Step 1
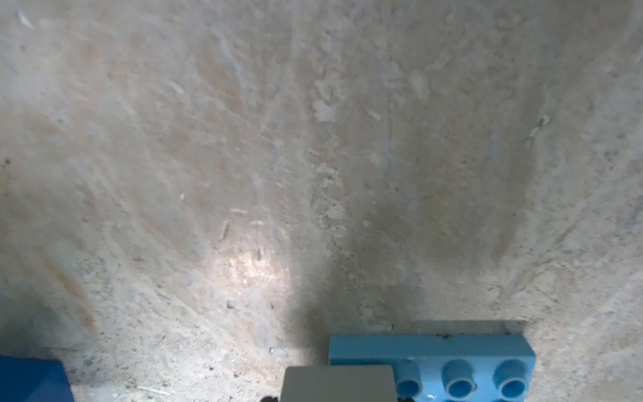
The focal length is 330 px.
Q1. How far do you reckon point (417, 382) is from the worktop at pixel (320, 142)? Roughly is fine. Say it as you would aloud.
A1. seven centimetres

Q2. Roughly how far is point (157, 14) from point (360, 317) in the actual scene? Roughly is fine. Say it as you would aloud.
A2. nine centimetres

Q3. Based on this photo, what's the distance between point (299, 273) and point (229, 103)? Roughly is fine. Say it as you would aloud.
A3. five centimetres

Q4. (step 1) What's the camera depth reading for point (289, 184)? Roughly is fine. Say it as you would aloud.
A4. nine centimetres

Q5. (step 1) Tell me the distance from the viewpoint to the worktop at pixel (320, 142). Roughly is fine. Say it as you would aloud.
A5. nine centimetres

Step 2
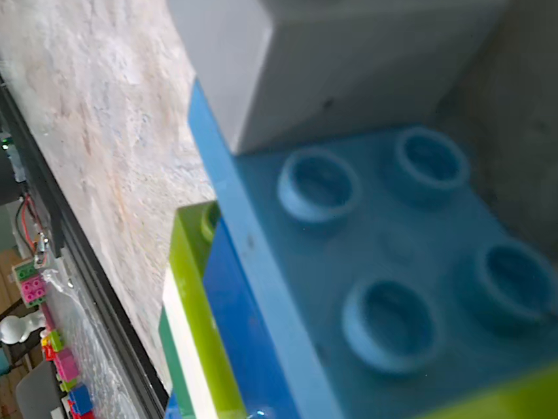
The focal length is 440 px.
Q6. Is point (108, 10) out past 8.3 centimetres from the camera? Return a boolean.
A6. true

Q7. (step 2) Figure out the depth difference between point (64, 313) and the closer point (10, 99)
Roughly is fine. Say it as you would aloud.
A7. twelve centimetres

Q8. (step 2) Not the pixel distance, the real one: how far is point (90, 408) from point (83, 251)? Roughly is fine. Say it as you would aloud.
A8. thirty-nine centimetres

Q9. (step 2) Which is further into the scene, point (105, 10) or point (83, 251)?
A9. point (83, 251)

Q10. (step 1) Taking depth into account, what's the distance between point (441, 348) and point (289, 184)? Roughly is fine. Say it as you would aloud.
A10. seven centimetres

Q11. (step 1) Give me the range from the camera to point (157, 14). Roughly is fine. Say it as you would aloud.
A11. eight centimetres

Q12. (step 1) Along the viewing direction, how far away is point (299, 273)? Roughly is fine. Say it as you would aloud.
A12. ten centimetres

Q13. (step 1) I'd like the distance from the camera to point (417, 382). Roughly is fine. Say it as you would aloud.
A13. ten centimetres

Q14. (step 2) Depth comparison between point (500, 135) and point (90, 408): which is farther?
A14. point (90, 408)

